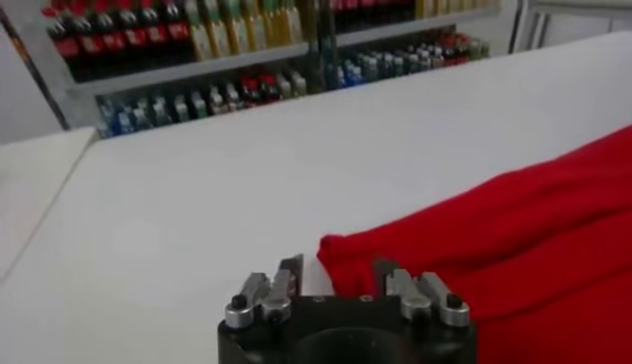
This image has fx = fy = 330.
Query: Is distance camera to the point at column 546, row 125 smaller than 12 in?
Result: No.
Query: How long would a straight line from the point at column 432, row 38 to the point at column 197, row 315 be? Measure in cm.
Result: 179.7 cm.
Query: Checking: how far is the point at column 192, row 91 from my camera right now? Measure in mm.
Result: 1447 mm.
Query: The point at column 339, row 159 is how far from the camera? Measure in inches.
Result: 16.4 in.
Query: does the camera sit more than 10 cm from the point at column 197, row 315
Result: Yes.
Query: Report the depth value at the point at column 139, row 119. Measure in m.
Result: 1.241 m.
